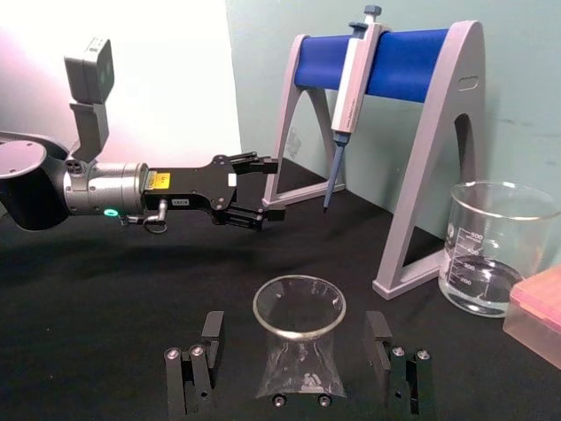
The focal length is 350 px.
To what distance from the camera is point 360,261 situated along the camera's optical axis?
0.45 metres

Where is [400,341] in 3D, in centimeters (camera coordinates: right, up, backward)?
(11.4, -12.5, -33.1)

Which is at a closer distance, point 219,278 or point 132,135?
point 219,278

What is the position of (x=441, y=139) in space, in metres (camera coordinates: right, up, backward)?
(0.153, 0.067, -0.331)

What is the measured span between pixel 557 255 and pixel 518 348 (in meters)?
0.12

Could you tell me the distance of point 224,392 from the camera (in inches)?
11.38

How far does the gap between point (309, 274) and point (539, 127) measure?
0.951ft

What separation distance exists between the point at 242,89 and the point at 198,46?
0.17 metres

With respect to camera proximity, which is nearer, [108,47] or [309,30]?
[108,47]

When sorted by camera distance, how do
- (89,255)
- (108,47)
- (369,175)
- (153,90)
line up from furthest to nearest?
(153,90)
(369,175)
(89,255)
(108,47)

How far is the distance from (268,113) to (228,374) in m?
0.70

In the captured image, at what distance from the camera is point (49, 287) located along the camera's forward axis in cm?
42.7

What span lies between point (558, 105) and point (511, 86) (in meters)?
0.05

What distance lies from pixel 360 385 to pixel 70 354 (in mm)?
272

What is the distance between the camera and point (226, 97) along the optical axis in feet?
3.41

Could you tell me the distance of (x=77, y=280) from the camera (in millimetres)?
438

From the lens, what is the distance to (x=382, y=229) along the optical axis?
0.53m

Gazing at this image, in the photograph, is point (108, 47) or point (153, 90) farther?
point (153, 90)

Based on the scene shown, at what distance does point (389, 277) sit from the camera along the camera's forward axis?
379mm

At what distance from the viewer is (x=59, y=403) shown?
0.28 m

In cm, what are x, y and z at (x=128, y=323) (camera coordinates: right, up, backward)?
(-16.1, -12.0, -36.5)

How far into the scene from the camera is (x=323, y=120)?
1.963ft

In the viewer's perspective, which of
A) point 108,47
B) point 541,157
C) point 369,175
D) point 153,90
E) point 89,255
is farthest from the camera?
point 153,90
